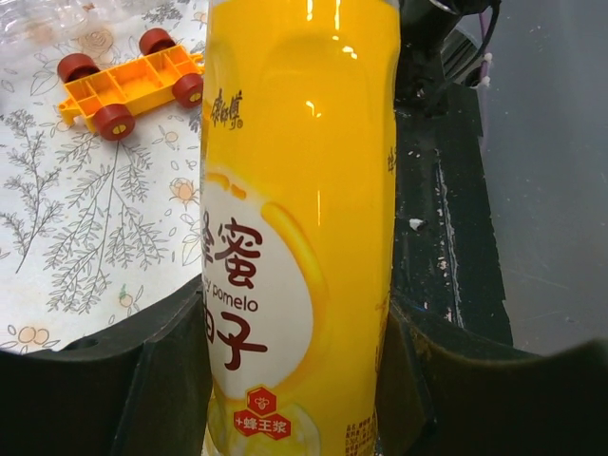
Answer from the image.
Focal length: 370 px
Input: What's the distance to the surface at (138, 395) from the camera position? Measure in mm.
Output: 68 millimetres
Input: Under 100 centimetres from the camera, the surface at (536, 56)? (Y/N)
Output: Y
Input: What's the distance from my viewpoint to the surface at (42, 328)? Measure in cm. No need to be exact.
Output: 23 centimetres
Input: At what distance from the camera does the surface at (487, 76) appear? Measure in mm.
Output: 442 millimetres
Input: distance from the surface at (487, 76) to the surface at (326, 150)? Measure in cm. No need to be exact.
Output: 47 centimetres
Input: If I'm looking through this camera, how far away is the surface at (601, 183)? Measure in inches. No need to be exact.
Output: 17 inches
